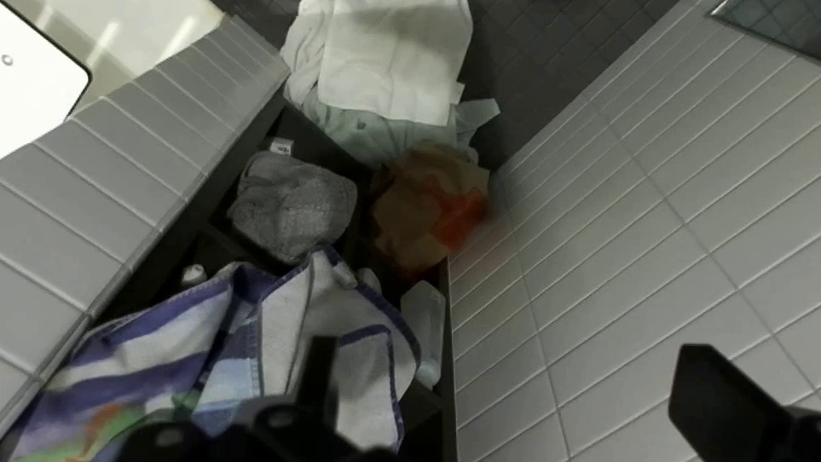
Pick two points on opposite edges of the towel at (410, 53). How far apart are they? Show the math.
Physical span ≈ 27.8 cm
Opposite edges: (327, 39), (461, 62)
Span in the image = √((461 − 327)² + (62 − 39)²) = 136 px
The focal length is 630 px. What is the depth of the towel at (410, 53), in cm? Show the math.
Distance from the camera = focal length × physical span / span in the image = 630 × 27.8 / 136 = 128.8 cm
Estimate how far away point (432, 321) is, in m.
1.048
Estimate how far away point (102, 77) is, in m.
1.328
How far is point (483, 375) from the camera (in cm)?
97.1
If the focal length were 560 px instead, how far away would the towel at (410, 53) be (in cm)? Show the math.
Distance from the camera = focal length × physical span / span in the image = 560 × 27.8 / 136 = 114.5 cm
